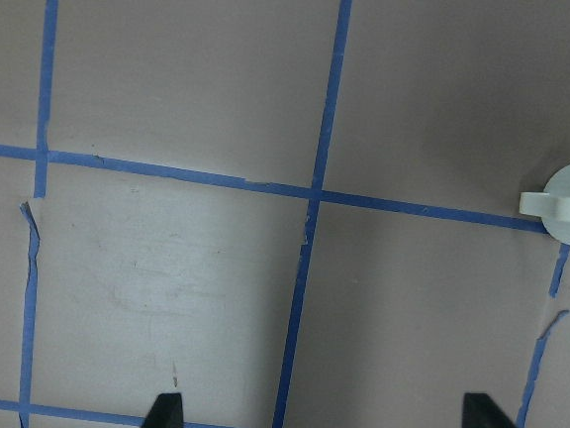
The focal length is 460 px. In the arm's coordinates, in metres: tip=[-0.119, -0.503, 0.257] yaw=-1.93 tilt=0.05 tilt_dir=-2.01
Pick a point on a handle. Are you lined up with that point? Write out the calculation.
Handle: at (561, 208)
Where the gripper would land: (285, 268)
Gap right in the image ≈ 0.208 m
Gap up in the image ≈ 0.054 m
Image right, in the arm's axes = (cos(yaw), sin(yaw)) = (cos(-1.93), sin(-1.93)) = (-0.352, -0.936)
Image up, in the arm's axes = (-sin(yaw), cos(yaw)) = (0.936, -0.352)
Move = gap right × image right + gap up × image up = 0.208 × (-0.352, -0.936) + 0.054 × (0.936, -0.352) = (-0.023, -0.214) m
New position = tip + move = (-0.119, -0.503) + (-0.023, -0.214) = (-0.142, -0.717) m
Distance to move = √((-0.023)² + (-0.214)²) = 0.215 m
Lined up (within 0.02 m)? 0.215 ≥ 0.02, so no
